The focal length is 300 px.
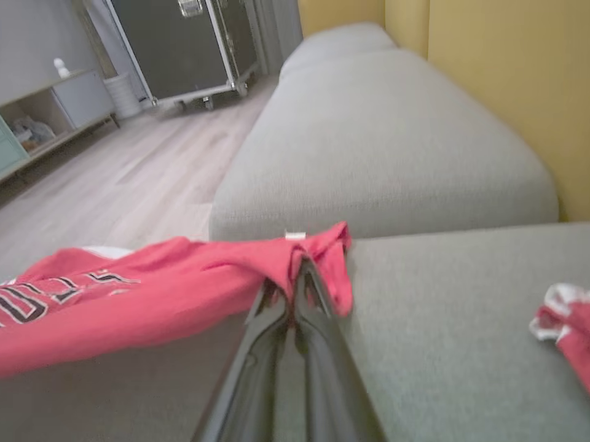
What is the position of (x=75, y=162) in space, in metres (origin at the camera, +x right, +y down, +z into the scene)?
(-1.548, -0.411, 2.122)

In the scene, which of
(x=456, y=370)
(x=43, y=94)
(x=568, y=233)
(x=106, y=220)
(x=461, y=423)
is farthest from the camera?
(x=43, y=94)

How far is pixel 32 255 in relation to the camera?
47.31 inches

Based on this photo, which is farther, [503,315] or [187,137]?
[187,137]

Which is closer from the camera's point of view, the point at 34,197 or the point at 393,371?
the point at 393,371

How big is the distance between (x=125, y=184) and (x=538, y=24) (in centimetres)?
169.2

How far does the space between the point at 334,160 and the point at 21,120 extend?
2.566 m

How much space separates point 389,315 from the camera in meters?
0.241

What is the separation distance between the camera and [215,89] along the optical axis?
2.349 metres

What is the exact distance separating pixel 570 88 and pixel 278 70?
3.114 m

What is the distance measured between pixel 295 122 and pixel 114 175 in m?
1.484

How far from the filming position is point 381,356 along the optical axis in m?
0.212

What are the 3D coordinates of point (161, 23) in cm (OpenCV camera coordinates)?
(-91.6, -135.1, 213.3)

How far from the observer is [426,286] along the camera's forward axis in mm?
263

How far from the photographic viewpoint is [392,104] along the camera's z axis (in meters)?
0.680

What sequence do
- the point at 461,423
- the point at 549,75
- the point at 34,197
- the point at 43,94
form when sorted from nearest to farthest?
1. the point at 461,423
2. the point at 549,75
3. the point at 34,197
4. the point at 43,94

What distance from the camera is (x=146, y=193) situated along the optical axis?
4.801 feet

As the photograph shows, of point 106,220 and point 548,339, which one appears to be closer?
point 548,339

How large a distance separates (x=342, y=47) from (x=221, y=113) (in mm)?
1120

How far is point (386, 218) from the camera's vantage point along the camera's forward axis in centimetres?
45.2

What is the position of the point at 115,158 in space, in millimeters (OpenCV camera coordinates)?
(-1181, -414, 2001)

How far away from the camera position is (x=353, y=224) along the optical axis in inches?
18.17

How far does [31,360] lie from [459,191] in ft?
1.643
